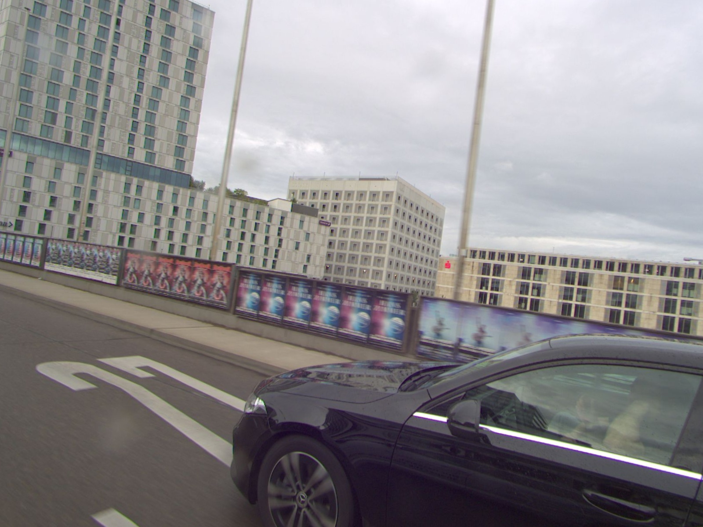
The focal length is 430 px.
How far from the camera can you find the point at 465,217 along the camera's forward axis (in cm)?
673

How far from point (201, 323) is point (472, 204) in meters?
5.94

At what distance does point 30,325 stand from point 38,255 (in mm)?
7058

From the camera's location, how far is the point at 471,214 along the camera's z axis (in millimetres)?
6757

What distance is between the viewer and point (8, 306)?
9.16m

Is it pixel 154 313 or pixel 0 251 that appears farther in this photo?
pixel 0 251

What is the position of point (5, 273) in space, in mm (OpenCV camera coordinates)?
(-10762, 318, 14147)

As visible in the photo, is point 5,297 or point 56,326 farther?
point 5,297

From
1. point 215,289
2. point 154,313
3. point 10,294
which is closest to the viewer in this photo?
point 215,289

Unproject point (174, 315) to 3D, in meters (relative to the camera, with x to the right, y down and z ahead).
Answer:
(-3.81, 1.10, 9.61)

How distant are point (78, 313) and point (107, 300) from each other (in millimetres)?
2006

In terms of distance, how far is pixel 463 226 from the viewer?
22.1 ft

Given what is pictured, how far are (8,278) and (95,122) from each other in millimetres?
4945

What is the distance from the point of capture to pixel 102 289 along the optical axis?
11.5 metres

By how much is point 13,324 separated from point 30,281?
654 centimetres

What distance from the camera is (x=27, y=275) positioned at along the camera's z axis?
1377cm

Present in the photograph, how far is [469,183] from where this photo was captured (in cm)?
676

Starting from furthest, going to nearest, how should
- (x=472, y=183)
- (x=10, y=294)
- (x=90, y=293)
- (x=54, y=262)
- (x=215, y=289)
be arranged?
(x=54, y=262)
(x=90, y=293)
(x=10, y=294)
(x=215, y=289)
(x=472, y=183)

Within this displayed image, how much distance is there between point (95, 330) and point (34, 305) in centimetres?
305

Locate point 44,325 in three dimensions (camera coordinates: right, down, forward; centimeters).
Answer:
(-522, 103, 767)

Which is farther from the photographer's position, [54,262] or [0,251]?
[0,251]

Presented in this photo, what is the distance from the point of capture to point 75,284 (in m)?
12.2

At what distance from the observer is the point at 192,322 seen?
29.8ft
